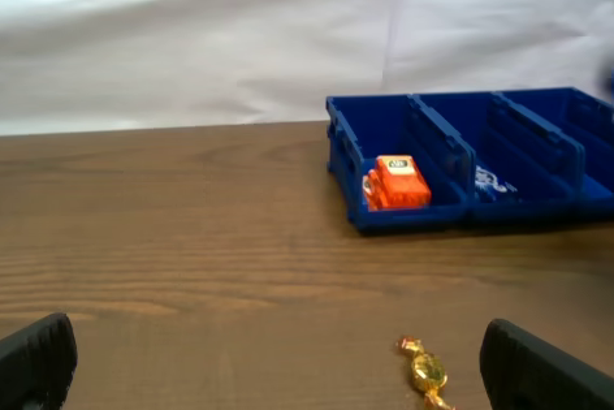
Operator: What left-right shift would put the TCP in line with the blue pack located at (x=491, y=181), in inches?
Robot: For the blue pack located at (x=491, y=181): 8.1 inches right.
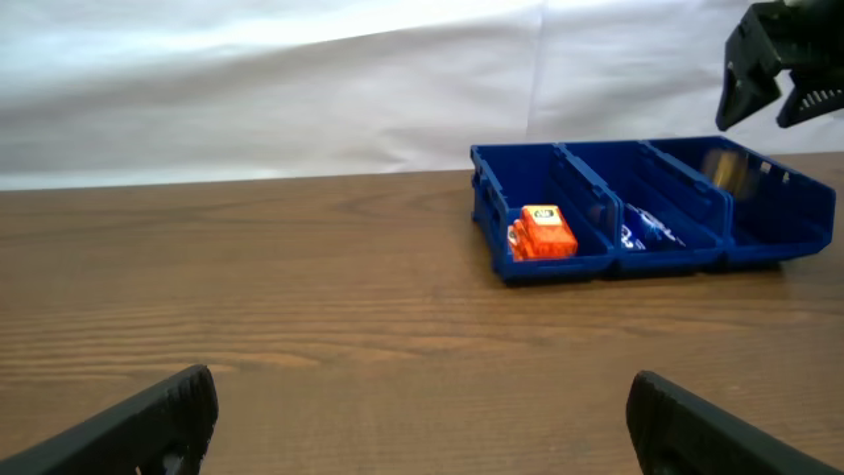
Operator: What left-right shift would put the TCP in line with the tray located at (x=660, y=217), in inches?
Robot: For the tray located at (x=660, y=217): 9.2 inches right.
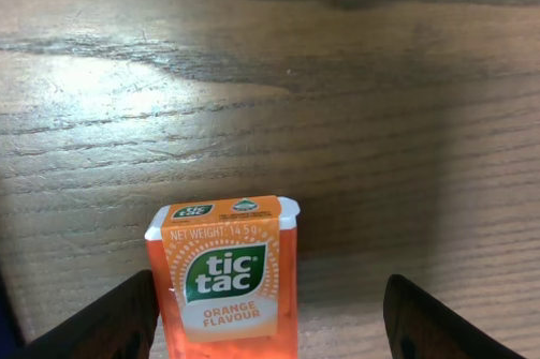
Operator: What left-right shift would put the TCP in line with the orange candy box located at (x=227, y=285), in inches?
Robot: For the orange candy box located at (x=227, y=285): 0.3 inches left.
